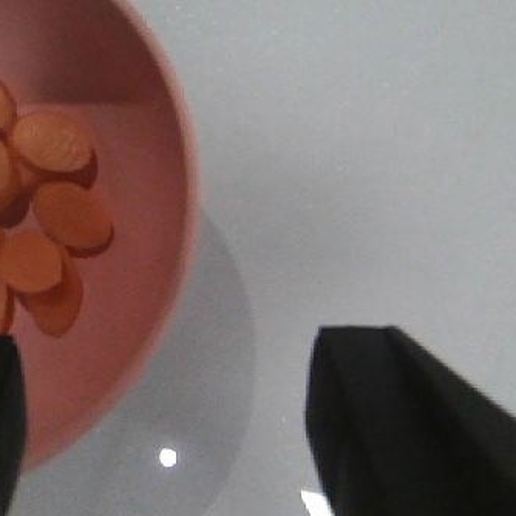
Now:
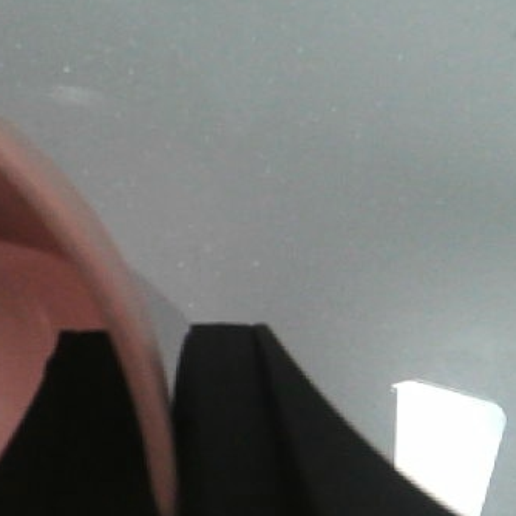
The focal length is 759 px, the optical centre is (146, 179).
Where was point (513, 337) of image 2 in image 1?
[389, 160]
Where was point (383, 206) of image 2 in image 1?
[299, 77]
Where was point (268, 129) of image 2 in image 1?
[220, 29]
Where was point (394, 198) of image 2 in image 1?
[306, 72]
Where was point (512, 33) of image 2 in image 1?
out of view
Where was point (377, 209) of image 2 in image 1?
[295, 79]
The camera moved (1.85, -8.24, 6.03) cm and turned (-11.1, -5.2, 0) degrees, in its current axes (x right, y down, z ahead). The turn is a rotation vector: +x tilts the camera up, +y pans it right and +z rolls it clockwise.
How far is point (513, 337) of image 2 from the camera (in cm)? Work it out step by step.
In image 1: (389, 160)
Lens distortion: small
Corrected for the turn = (389, 160) rotated by (11.1, 5.2, 0) degrees = (475, 7)
Disparity in y = 7 - 337 = -330 px
Pixels from centre = 7 - 179 = -172 px
Depth = (focal length * move down - pixels from centre * move ahead) / disparity = (759 * (-8.24) - (-172) * 6.03) / (-330) = (-6254.16 - (-1037.16)) / (-330) = -5217 / (-330) = 15.8 cm
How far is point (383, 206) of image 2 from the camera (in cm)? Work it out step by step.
In image 1: (299, 77)
Lens distortion: small
Corrected for the turn = (299, 77) rotated by (11.1, 5.2, 0) degrees = (382, -83)
Disparity in y = -83 - 206 = -289 px
Pixels from centre = -83 - 179 = -262 px
Depth = (focal length * move down - pixels from centre * move ahead) / disparity = (759 * (-8.24) - (-262) * 6.03) / (-289) = (-6254.16 - (-1579.86)) / (-289) = -4674.3 / (-289) = 16.2 cm
